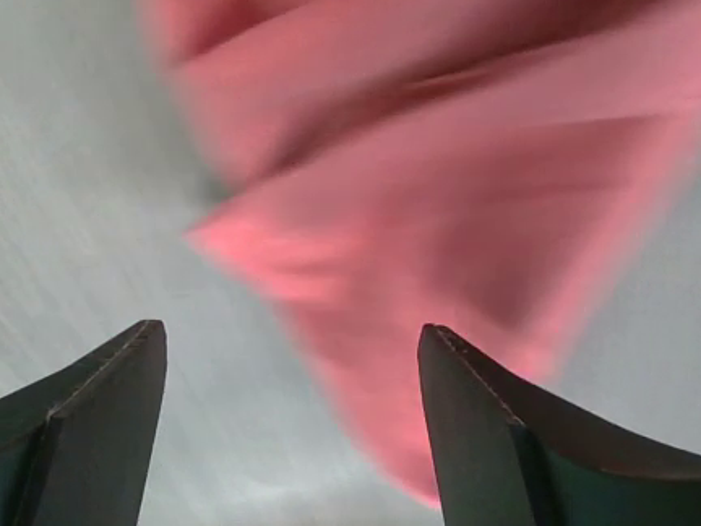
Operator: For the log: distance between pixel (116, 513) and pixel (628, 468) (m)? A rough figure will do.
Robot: ~0.08 m
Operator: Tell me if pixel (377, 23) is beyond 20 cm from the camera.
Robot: No
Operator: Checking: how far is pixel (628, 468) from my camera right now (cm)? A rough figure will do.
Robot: Looks like 6 cm.
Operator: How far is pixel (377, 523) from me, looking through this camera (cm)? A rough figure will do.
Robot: It's 31 cm away.
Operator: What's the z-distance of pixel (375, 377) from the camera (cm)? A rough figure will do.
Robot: Roughly 24 cm from the viewpoint.
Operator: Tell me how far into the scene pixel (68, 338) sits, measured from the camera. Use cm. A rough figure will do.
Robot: I'd say 21 cm.
